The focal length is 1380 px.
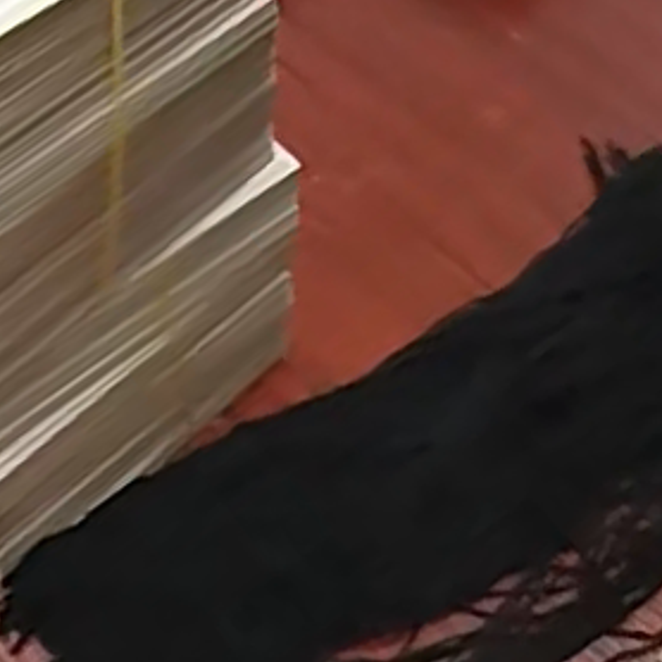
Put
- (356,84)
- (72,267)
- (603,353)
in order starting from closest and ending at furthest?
(72,267) → (603,353) → (356,84)

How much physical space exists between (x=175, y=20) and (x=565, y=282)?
20.5cm

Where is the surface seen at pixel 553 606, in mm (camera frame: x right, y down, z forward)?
(71, 87, 433)

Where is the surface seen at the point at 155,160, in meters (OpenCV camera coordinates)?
(-0.046, -0.044, 0.364)

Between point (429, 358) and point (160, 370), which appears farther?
point (429, 358)

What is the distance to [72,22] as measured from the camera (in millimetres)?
309

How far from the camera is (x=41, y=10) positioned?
0.981 feet

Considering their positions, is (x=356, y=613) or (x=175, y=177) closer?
(x=175, y=177)

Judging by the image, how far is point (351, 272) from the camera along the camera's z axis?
50.9 cm

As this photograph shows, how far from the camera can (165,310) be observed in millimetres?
407

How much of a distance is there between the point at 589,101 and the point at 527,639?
0.822 ft

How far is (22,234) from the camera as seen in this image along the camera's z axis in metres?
0.333

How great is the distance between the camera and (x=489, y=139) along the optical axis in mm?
559

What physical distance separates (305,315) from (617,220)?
121mm

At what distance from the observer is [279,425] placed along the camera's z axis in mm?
455

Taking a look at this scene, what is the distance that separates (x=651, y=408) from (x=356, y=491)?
102mm

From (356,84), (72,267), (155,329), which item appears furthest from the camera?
(356,84)

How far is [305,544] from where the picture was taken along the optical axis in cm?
42.6

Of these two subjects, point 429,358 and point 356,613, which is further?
point 429,358

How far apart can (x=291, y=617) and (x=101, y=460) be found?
76 millimetres

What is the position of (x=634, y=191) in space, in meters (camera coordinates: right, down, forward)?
(0.115, -0.053, 0.516)

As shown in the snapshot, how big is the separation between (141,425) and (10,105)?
0.498ft

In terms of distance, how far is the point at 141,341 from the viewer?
0.406 m
